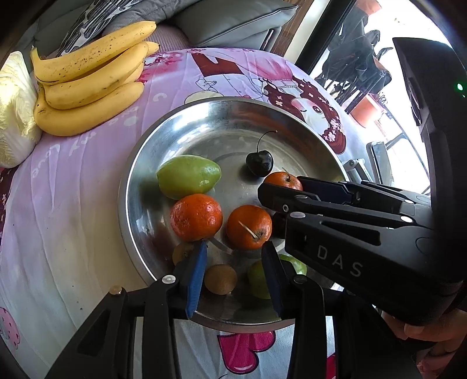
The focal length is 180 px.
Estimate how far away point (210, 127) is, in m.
0.189
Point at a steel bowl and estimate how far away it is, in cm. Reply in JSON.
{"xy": [219, 129], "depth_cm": 19.4}
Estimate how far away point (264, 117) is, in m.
0.199
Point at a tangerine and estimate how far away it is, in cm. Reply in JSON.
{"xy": [197, 215], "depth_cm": 12.3}
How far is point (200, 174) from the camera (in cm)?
14.0
